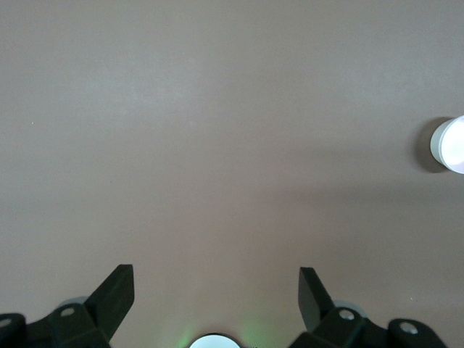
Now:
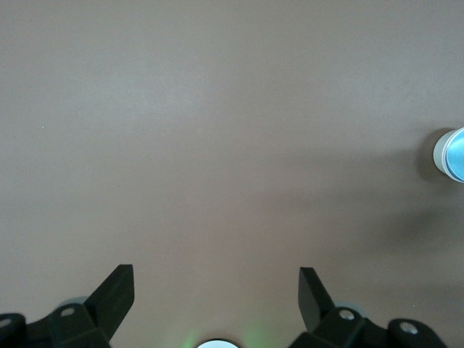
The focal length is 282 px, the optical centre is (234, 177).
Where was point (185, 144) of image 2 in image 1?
[177, 138]
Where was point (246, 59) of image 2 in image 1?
[238, 50]
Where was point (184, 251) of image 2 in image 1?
[179, 247]
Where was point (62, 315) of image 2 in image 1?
on the gripper
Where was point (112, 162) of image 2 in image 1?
[104, 157]
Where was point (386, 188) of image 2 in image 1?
[382, 180]
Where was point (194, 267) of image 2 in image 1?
[189, 262]
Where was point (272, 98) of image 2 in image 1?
[264, 89]
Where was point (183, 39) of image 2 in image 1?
[173, 30]
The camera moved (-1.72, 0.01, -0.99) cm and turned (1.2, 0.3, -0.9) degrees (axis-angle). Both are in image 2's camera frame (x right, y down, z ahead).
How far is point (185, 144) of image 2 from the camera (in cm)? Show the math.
Match in image 1: (177, 138)
Lens distortion: small
With the camera's turn undone = (177, 138) rotated by (-1.2, -0.3, 0.9) degrees = (176, 143)
Parallax in x = 176 - 185 = -9 px, too small to triangulate
Estimated depth ≈ 61.5 cm
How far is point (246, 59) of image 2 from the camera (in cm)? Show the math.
Match in image 1: (238, 50)
Lens distortion: small
With the camera's turn undone = (238, 50) rotated by (-1.2, -0.3, 0.9) degrees = (238, 57)
Parallax in x = 238 - 246 = -8 px, too small to triangulate
Estimated depth ≈ 58.3 cm
